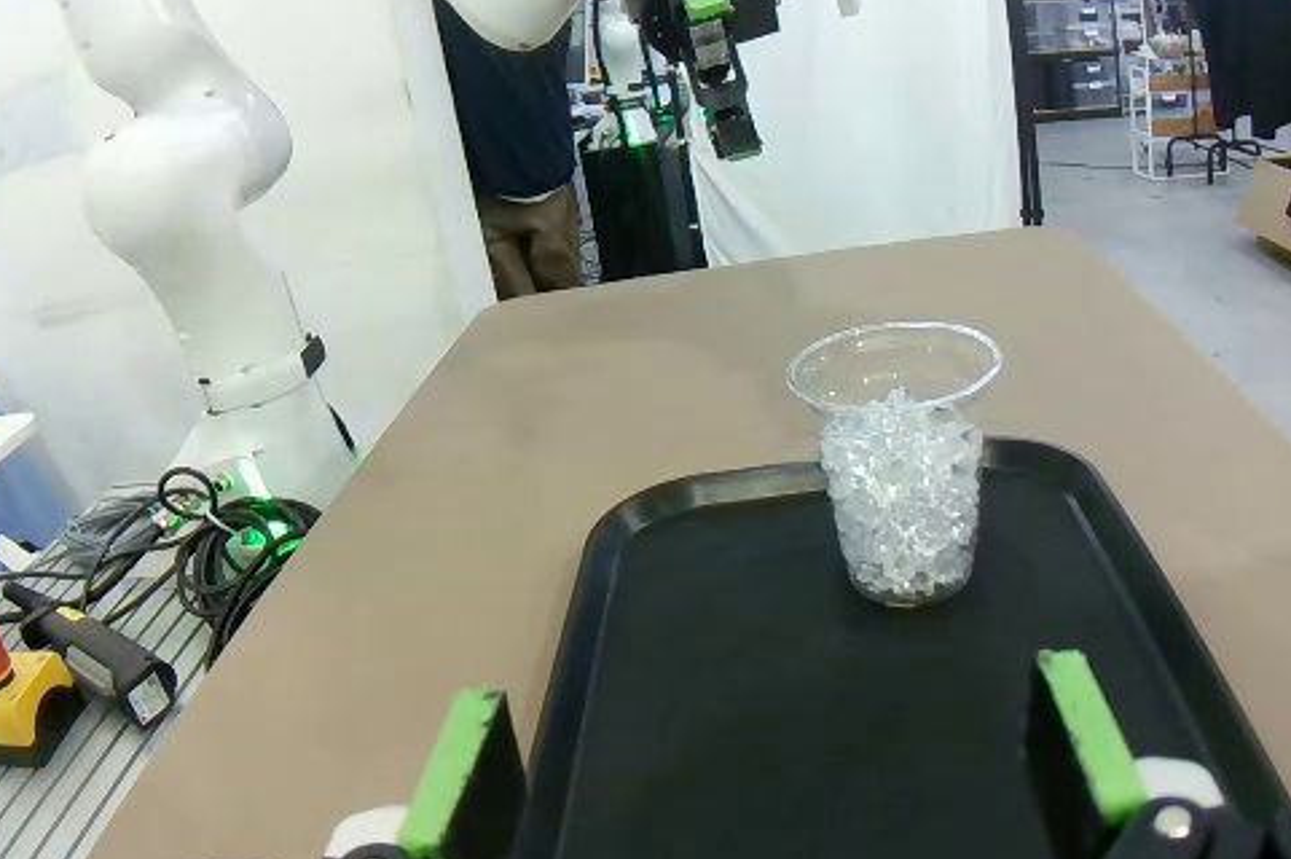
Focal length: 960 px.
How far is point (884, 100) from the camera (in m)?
2.390
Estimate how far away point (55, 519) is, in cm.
202.7
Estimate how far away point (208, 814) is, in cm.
35.0
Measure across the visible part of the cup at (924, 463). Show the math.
Actual span ≈ 12.3 cm
Edges: (880, 325), (963, 583)
Span in pixels = √((963 − 880)² + (583 − 325)²) = 271 px
